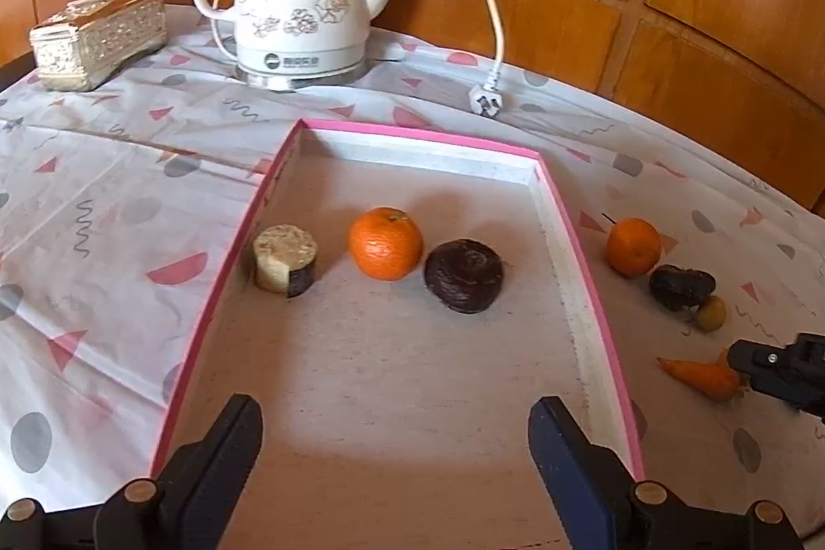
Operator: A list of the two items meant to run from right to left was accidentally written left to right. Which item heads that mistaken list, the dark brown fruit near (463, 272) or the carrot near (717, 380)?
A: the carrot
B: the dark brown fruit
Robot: B: the dark brown fruit
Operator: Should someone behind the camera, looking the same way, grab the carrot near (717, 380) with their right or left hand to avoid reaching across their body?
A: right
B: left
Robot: A: right
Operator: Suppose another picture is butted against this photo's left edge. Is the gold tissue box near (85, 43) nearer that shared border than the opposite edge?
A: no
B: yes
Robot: B: yes
